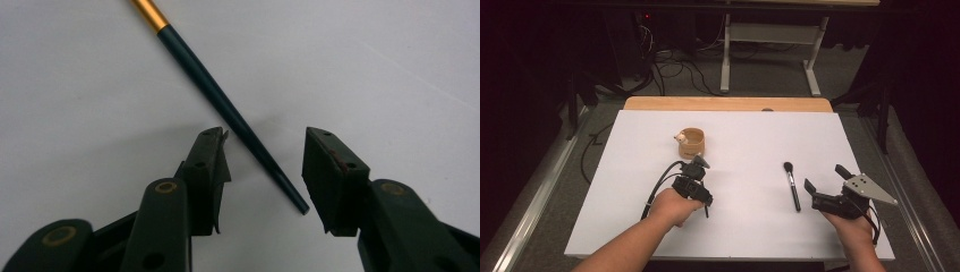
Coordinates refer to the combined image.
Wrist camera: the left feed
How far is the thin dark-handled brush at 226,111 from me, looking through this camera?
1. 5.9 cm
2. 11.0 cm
2.
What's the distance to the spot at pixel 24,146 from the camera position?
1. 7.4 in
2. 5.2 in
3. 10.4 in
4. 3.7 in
4.
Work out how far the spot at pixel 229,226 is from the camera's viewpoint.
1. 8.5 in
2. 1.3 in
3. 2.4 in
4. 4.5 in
4.
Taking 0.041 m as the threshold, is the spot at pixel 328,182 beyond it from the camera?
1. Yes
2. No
1.
